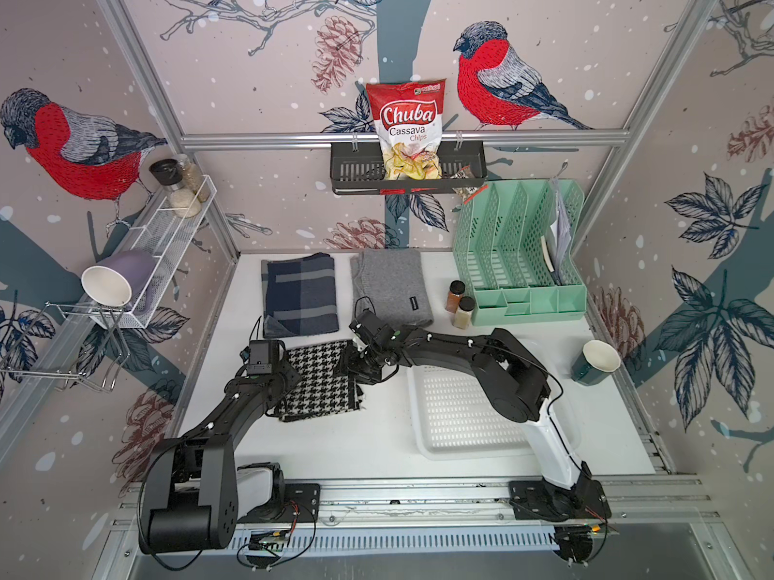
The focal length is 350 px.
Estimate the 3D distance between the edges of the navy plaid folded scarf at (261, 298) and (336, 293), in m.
0.230
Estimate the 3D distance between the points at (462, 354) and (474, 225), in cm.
67.1
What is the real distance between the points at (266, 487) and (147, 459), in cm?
41.2
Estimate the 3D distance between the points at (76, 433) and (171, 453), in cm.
39.6
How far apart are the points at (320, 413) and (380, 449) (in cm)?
16.7
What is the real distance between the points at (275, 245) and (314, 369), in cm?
55.2
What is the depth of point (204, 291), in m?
1.152
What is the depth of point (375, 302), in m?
1.045
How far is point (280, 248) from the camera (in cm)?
127.5
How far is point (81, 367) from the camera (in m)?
0.677
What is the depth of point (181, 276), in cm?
100.3
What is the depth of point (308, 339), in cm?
101.5
